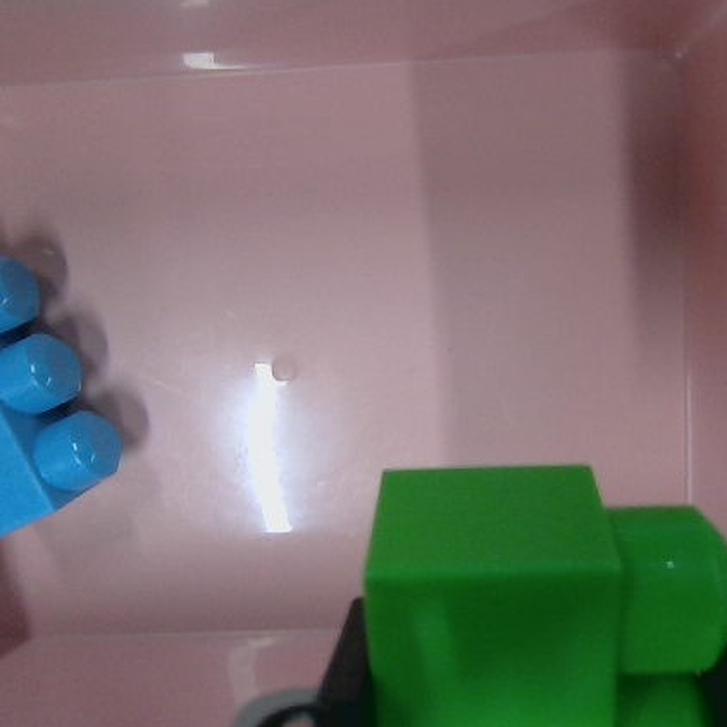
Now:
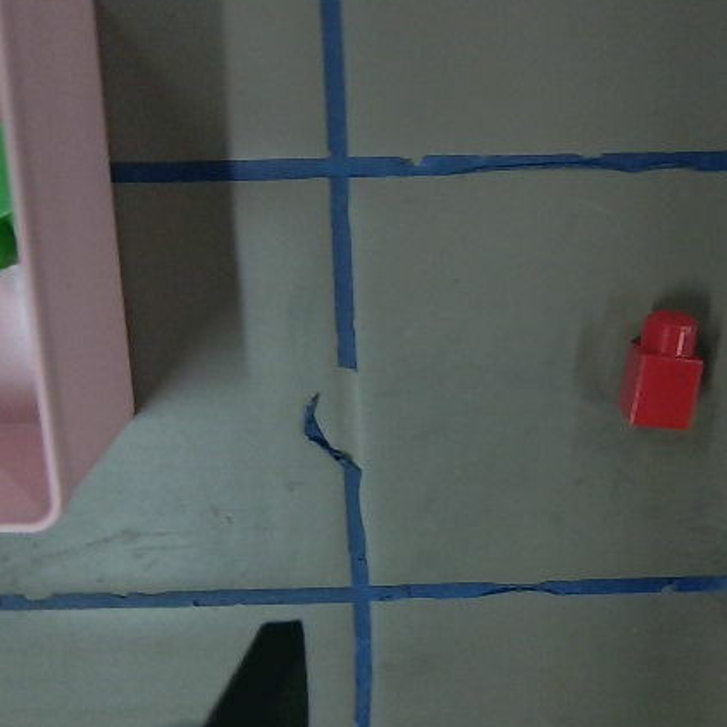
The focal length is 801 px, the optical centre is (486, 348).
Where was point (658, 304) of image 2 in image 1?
out of view
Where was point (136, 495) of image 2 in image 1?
hidden
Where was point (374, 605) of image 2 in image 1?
out of view
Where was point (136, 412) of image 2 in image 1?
hidden
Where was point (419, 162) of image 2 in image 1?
out of view
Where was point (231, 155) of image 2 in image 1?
out of view
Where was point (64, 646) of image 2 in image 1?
out of view
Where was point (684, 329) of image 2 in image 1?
out of view
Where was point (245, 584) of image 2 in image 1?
out of view
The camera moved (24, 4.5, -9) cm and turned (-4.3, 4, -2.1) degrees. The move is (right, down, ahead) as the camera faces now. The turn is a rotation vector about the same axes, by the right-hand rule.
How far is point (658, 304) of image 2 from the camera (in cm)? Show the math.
In image 1: out of view, so can't triangulate
Depth: about 42.0 cm
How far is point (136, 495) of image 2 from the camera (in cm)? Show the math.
In image 1: hidden, so can't triangulate
Depth: about 43.9 cm
